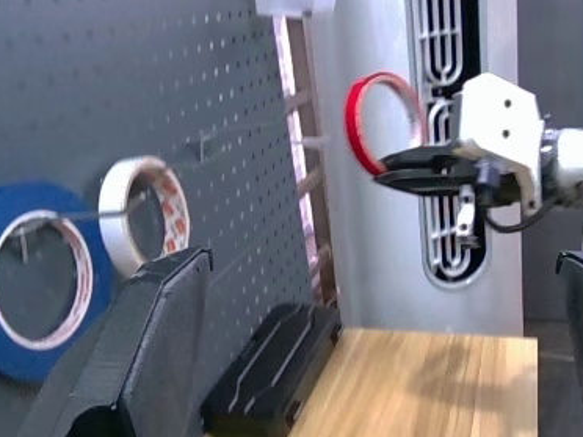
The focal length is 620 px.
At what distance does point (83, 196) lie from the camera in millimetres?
428

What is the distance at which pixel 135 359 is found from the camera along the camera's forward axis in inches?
3.40

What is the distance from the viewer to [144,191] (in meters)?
0.483

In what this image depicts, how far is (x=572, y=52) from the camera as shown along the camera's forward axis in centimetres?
136.9

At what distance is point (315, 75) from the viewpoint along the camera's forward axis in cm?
90.8

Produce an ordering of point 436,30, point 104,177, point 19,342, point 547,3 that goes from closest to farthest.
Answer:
1. point 19,342
2. point 104,177
3. point 436,30
4. point 547,3

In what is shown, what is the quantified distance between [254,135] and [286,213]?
4.87 inches

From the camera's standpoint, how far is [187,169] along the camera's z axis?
553mm

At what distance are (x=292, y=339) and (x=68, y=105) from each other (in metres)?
0.337

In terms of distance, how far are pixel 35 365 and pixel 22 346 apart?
0.049 feet

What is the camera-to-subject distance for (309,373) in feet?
1.961

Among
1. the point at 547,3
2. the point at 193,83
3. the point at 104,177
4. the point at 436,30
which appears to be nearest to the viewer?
the point at 104,177

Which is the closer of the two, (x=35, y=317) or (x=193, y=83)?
(x=35, y=317)

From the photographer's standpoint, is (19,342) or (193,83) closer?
(19,342)

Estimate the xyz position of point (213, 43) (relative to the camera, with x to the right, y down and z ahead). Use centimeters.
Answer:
(-7.4, -16.8, 59.9)

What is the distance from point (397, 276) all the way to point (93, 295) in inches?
24.94

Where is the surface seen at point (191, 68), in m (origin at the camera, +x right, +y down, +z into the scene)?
(-0.089, -0.135, 0.562)

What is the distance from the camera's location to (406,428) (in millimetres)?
530

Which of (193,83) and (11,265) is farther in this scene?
(193,83)

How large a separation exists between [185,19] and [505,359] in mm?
447

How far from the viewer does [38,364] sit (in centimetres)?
36.4

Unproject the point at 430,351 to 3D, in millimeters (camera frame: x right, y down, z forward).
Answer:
(147, 142, 643)

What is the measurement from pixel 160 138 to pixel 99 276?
0.473 ft
